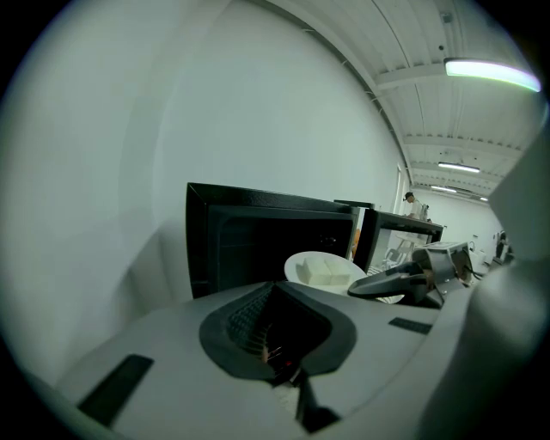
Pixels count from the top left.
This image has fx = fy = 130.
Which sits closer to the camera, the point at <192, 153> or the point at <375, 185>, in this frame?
the point at <192, 153>

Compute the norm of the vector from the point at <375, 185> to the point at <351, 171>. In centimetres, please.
about 74 centimetres

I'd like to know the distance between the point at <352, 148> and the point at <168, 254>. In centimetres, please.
about 158 centimetres

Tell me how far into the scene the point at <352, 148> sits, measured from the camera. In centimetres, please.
about 104 centimetres

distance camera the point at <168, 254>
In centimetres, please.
about 47 centimetres

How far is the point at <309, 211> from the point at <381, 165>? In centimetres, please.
about 212 centimetres

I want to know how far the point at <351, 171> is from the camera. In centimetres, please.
about 108 centimetres

